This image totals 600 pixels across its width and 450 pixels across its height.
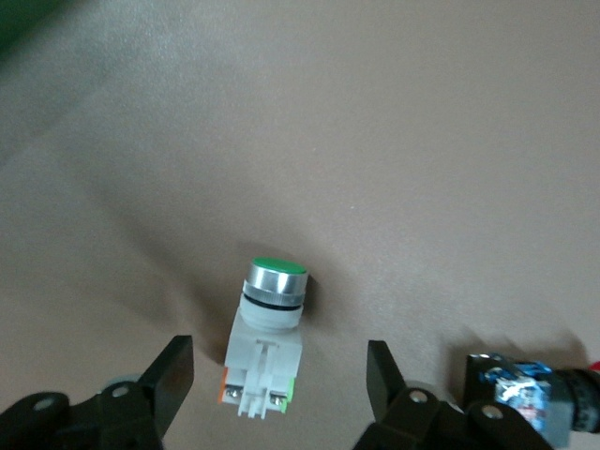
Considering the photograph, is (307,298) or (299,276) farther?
(307,298)

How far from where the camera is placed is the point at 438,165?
0.587ft

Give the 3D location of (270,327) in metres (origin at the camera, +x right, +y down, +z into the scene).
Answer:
(-0.013, 0.040, 0.148)

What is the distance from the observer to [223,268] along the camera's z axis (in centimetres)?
17.5

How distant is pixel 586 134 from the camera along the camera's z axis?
18.4 centimetres

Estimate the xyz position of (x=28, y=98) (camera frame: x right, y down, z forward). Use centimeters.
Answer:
(-12.2, -5.8, 16.0)

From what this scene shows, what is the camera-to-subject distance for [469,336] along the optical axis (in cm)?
18.9

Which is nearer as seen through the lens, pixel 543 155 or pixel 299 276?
pixel 299 276

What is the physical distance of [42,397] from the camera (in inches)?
4.01

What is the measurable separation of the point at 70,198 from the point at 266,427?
5.79 inches

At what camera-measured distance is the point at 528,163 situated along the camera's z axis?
183 millimetres

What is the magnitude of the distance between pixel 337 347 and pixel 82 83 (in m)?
0.172

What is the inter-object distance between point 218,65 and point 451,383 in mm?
198

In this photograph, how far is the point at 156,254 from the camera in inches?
6.75

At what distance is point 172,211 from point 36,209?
2.42 inches

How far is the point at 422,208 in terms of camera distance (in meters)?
0.180

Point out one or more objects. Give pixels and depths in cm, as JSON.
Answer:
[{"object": "green cap", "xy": [279, 266], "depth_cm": 15.5}]

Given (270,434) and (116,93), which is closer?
(116,93)
